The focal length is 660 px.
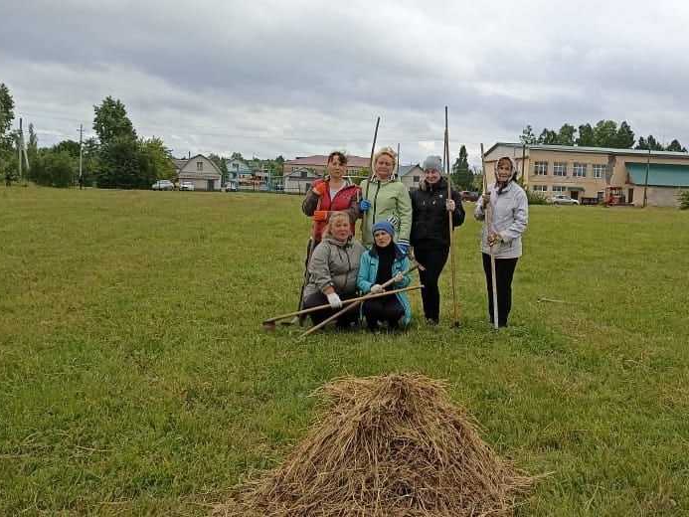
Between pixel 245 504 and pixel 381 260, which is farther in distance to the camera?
pixel 381 260

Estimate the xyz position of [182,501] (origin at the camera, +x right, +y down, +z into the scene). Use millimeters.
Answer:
(-798, 1219, 3438)

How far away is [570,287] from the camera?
31.8 ft

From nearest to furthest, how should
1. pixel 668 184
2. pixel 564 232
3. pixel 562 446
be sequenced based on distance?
pixel 562 446 < pixel 564 232 < pixel 668 184

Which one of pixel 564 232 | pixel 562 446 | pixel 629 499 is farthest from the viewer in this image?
pixel 564 232

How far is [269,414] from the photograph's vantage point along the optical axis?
4.49m

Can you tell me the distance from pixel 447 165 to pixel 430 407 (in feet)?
13.7

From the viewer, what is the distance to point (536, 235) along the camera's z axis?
1874 centimetres

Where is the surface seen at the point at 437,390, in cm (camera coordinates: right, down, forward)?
(48, 67, 331)

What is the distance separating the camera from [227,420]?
4.43 metres

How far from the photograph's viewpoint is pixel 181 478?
12.0ft

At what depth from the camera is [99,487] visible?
3.62 m

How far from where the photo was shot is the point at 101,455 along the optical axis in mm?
3945

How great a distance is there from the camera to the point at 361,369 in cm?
540

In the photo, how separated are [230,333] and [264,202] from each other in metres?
33.0

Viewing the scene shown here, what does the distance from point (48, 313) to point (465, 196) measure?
9542mm

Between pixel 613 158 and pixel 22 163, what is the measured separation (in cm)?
5926

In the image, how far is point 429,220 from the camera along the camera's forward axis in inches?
261

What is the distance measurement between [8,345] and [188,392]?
2236 millimetres

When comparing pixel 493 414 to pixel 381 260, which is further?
pixel 381 260

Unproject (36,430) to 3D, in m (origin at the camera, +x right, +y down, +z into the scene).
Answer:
(-1.86, 1.06, 4.32)

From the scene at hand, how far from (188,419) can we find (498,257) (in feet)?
11.7

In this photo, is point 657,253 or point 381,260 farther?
point 657,253
